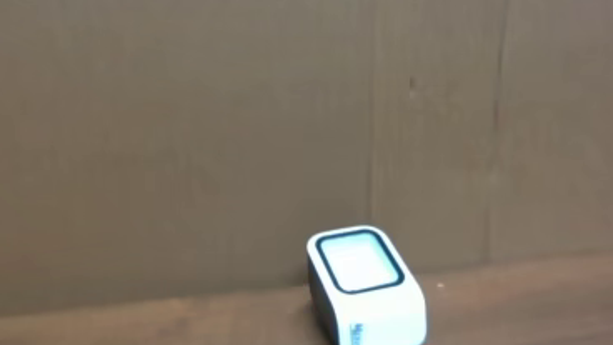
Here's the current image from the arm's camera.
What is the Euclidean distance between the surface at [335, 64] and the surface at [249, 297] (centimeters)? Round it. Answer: I'd say 28cm.
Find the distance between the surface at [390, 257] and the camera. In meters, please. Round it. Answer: About 0.56m from the camera.
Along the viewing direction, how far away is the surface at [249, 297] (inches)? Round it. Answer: 25in or so.
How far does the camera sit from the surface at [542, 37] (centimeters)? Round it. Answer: It's about 62cm away.
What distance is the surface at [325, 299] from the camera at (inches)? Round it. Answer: That's 21in.
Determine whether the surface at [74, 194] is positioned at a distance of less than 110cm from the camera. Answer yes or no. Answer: Yes
